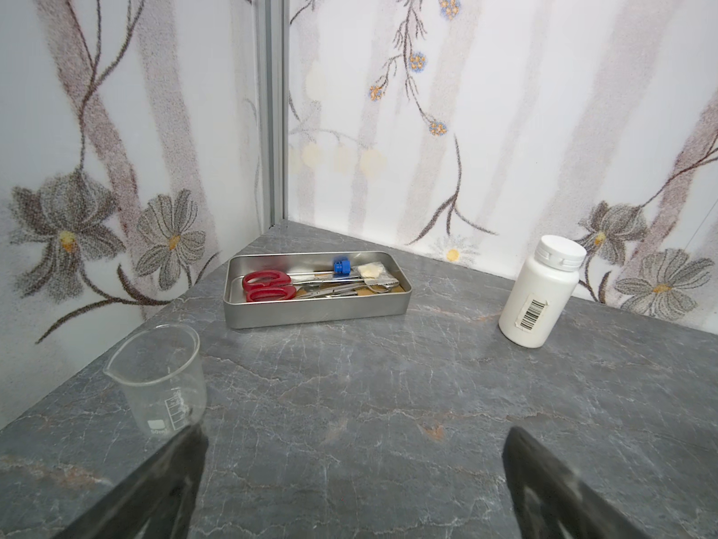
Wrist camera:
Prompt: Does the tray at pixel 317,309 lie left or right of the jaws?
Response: left

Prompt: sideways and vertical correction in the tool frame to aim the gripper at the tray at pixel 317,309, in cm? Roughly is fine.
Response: 3 to the left / 9 down

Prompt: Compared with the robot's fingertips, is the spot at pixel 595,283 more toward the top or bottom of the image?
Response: top

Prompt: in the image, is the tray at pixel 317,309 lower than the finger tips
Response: no

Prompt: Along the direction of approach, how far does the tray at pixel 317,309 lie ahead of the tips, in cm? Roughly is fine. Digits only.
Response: 20

